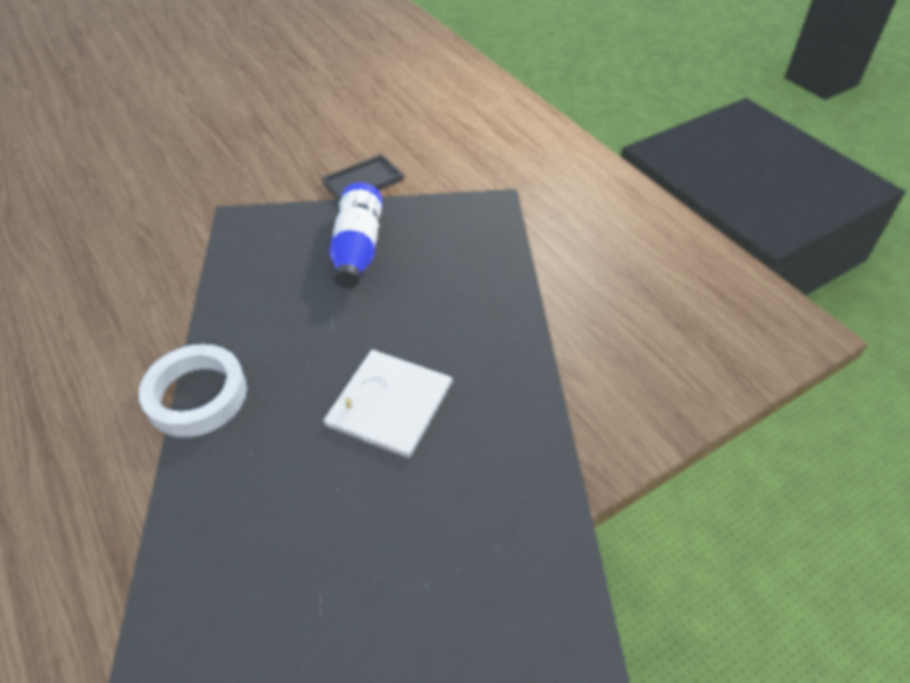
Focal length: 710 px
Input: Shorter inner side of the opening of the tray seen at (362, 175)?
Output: 5 cm
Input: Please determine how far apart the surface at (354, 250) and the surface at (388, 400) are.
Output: 21 cm
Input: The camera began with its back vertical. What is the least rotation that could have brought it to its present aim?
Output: 49°
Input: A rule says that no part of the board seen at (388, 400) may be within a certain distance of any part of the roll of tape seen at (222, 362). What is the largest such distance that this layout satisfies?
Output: 10 cm
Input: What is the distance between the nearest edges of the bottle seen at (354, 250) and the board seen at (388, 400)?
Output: 10 cm
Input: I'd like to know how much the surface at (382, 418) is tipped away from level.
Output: 0°
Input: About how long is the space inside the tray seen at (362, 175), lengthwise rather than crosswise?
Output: 9 cm
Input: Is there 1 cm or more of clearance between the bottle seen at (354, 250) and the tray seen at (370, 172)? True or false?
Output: true
